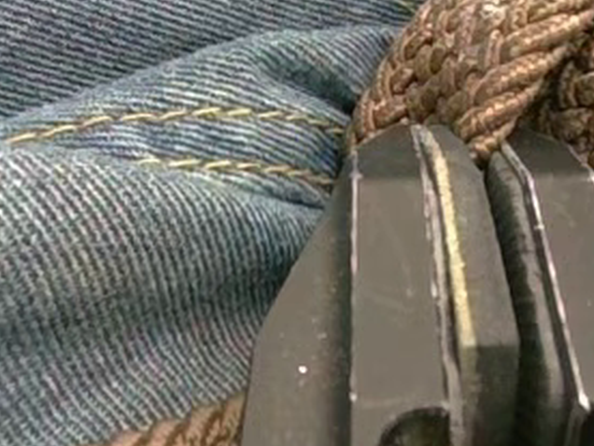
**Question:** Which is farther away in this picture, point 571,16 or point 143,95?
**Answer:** Farther: point 143,95

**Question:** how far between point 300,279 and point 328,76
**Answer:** They're about 47 millimeters apart.

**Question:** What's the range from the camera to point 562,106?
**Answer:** Roughly 89 millimeters from the viewpoint.

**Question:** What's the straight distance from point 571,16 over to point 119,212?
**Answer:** My estimate is 48 millimeters.

